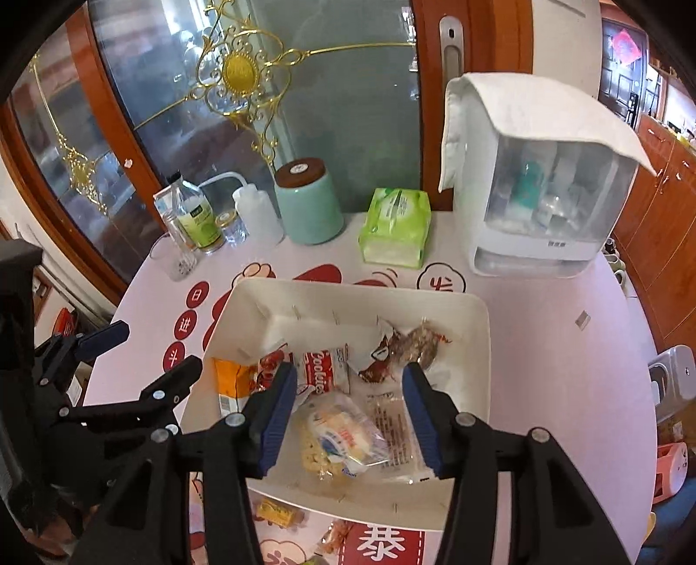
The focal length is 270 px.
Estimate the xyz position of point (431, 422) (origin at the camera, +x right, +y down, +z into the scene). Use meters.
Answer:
(0.027, 0.040, 0.077)

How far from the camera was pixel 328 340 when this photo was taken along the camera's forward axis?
36.4 cm

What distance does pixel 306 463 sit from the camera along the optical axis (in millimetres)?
249

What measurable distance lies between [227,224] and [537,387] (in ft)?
1.97

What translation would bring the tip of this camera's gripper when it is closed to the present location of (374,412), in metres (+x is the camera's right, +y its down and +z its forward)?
(0.026, 0.083, 0.134)

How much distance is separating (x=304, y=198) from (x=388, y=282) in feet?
0.62

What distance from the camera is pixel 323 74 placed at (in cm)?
31.8

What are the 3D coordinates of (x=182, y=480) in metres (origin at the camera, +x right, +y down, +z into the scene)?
(-0.049, 0.053, 0.053)

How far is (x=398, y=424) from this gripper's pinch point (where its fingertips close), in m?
0.16

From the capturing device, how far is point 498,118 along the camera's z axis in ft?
0.58

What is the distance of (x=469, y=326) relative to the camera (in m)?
0.30

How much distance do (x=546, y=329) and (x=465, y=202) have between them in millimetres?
226

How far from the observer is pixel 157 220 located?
56.3 cm

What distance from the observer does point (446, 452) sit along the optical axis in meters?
0.06

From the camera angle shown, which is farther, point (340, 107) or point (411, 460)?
point (340, 107)

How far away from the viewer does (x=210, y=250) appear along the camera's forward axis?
0.52 m

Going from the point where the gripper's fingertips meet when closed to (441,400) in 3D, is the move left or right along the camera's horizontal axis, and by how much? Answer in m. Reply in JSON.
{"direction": "right", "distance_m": 0.032}

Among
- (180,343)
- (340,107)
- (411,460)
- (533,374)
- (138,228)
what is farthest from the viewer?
(138,228)

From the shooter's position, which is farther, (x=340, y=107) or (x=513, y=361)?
(x=340, y=107)

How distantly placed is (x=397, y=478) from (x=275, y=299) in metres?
0.28

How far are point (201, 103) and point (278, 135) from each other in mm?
176

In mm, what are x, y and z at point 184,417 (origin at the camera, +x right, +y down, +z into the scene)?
(-187, 134, 238)

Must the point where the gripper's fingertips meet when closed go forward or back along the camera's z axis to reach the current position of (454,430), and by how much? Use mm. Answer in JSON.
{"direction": "back", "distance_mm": 58}

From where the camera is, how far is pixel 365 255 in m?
0.42

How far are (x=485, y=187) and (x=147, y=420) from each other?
36.1cm

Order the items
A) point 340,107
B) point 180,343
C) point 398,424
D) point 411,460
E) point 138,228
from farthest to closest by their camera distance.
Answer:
point 138,228
point 180,343
point 340,107
point 398,424
point 411,460

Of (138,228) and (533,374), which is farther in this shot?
(138,228)
